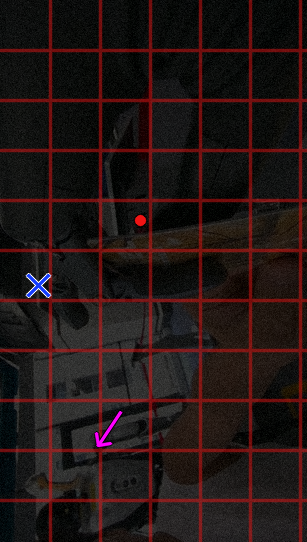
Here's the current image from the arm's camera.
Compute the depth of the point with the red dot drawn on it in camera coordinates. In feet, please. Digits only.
4.0
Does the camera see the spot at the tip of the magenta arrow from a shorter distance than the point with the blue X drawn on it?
yes
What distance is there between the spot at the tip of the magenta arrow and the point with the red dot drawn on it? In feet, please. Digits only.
4.6
